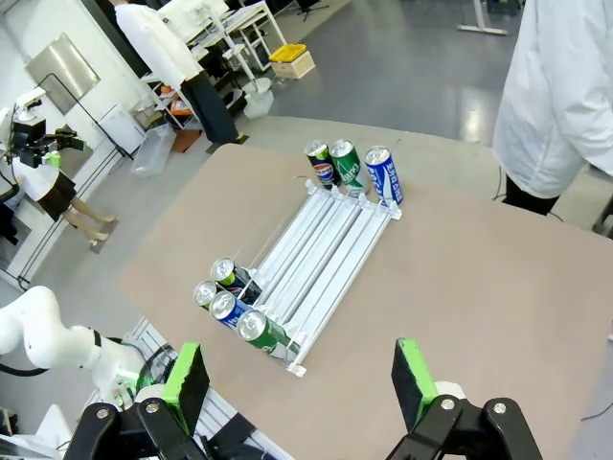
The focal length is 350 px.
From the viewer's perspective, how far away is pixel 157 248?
97.8cm

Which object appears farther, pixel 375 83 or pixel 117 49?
pixel 117 49

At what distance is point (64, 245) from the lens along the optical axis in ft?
10.66

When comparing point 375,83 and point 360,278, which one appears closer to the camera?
point 360,278

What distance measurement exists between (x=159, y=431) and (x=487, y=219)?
65.5 centimetres

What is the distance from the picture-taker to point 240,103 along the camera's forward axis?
2989mm

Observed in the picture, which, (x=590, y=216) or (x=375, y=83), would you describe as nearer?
(x=590, y=216)

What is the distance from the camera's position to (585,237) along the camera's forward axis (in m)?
0.50

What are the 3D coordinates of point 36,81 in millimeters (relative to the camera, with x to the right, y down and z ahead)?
(-2932, -1703, 2672)

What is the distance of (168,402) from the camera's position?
105mm

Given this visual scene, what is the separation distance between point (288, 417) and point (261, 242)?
0.40 meters

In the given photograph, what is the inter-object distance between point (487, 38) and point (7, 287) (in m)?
5.56

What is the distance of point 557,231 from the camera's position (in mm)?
530

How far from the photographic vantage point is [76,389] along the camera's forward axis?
6.428 ft

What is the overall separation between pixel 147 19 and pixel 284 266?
200.7cm

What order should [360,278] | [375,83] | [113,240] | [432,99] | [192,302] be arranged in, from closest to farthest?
[360,278] → [192,302] → [432,99] → [375,83] → [113,240]

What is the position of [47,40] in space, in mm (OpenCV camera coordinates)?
(-2818, -2149, 2555)

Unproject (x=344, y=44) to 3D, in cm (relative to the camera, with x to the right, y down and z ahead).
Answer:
(36.9, -195.9, 313.3)

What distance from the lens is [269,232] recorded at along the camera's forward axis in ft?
2.69

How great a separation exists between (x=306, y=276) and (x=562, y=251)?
1.639ft

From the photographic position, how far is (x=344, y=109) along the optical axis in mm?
2466

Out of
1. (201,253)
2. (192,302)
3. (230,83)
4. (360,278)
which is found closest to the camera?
(360,278)

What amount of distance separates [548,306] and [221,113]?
96.86 inches
